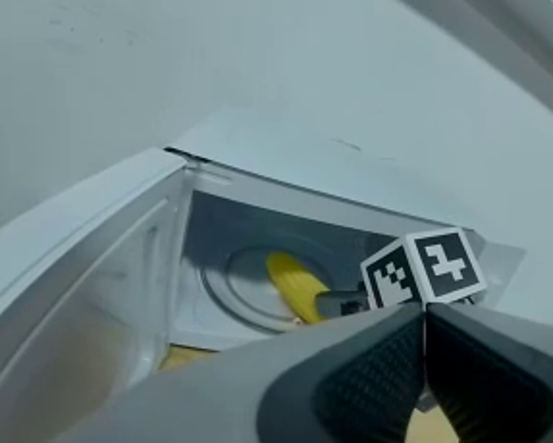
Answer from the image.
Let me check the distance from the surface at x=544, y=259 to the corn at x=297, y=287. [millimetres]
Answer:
1053mm
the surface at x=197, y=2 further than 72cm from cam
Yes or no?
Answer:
no
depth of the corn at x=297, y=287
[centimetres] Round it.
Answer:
42cm
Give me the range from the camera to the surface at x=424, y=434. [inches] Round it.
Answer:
13in
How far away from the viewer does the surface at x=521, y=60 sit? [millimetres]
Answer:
492mm
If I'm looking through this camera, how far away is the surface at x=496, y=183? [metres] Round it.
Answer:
0.66m
